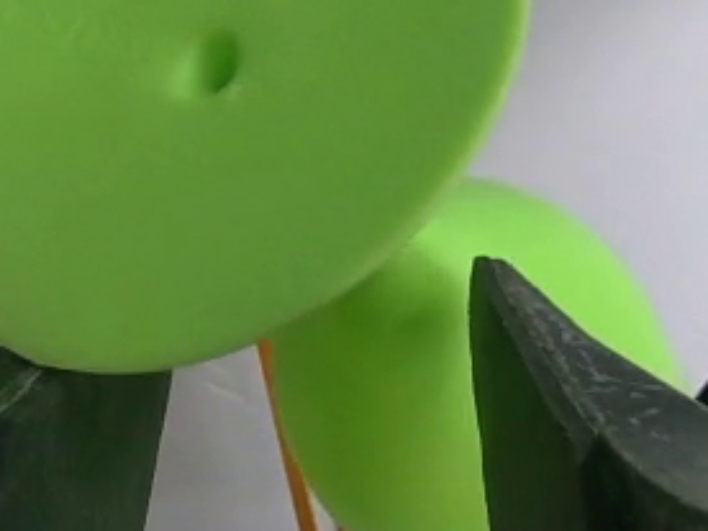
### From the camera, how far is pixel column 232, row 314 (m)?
0.089 metres

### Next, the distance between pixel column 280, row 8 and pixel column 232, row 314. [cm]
3.2 centimetres

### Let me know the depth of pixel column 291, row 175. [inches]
3.6 inches

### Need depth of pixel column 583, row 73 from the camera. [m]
0.727 metres

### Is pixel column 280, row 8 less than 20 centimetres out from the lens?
yes

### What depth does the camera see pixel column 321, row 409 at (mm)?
188 millimetres

